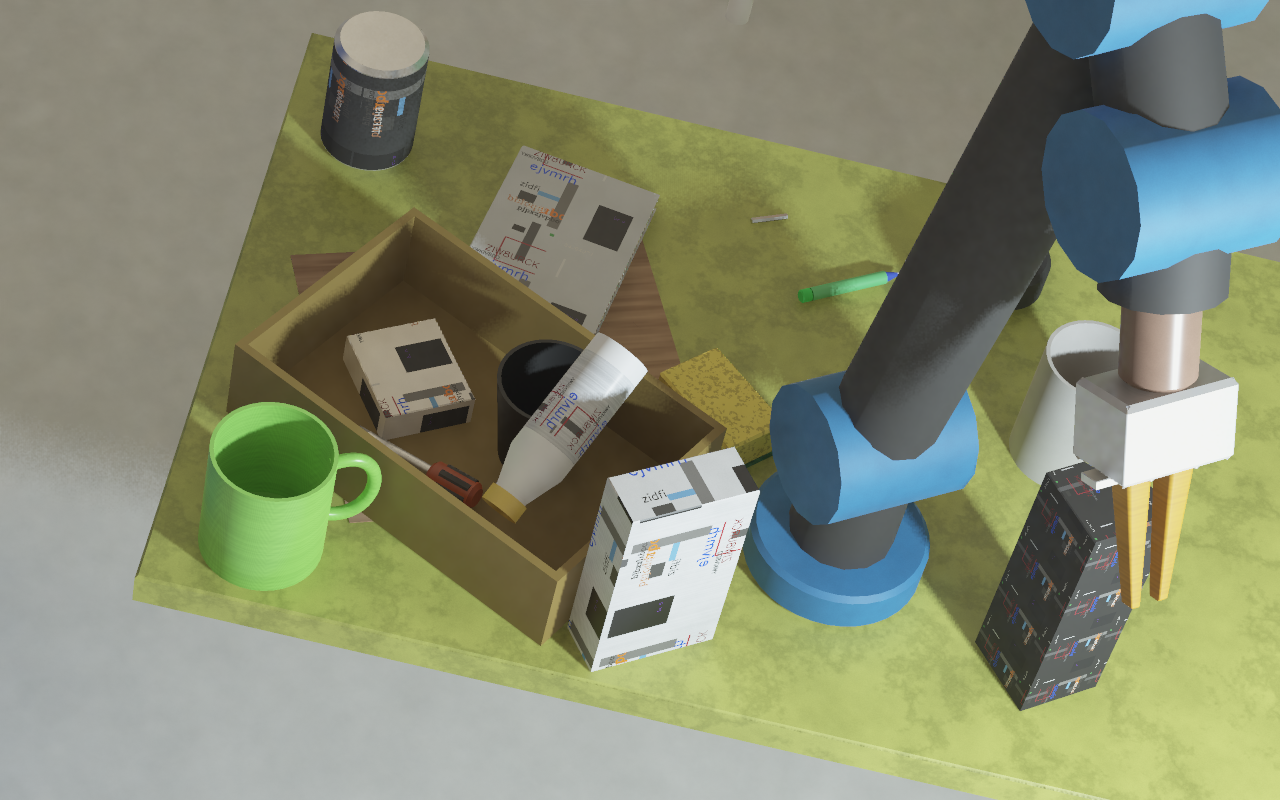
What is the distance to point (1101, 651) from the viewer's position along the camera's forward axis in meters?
2.41

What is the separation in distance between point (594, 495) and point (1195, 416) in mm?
587

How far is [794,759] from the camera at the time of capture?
10.854ft

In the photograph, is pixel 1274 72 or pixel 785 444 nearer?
pixel 785 444

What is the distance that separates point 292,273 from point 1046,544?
629 millimetres

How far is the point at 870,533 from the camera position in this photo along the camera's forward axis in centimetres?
241.1

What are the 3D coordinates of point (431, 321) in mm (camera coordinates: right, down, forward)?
(-156, -59, 2530)

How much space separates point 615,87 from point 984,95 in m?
0.45

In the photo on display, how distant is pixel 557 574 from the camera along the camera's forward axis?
2.34m

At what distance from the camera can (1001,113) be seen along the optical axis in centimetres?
205.8

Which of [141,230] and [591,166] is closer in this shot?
[591,166]

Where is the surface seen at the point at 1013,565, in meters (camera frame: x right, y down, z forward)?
(0.264, 0.117, 2.386)

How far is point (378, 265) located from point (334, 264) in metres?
0.07

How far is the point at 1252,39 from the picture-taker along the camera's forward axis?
4142 millimetres

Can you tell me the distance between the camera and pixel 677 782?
10.714 feet

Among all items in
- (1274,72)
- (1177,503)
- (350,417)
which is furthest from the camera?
(1274,72)

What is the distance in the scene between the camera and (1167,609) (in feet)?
8.25
